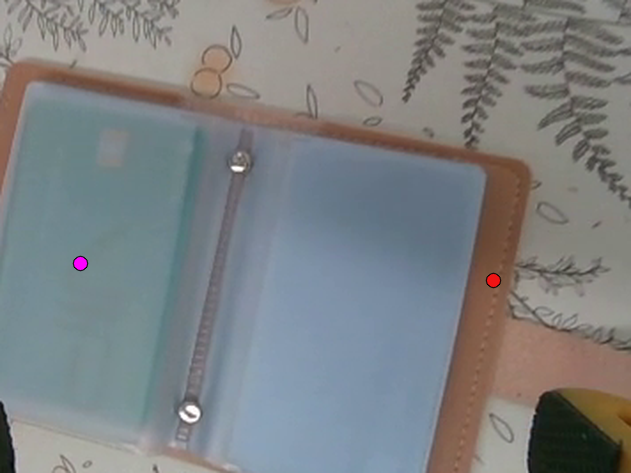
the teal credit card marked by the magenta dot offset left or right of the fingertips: left: 5.5 centimetres
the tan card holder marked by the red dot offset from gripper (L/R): right: 6.0 centimetres
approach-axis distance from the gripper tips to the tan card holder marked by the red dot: 8.7 centimetres
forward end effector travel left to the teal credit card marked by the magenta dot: 10.2 centimetres
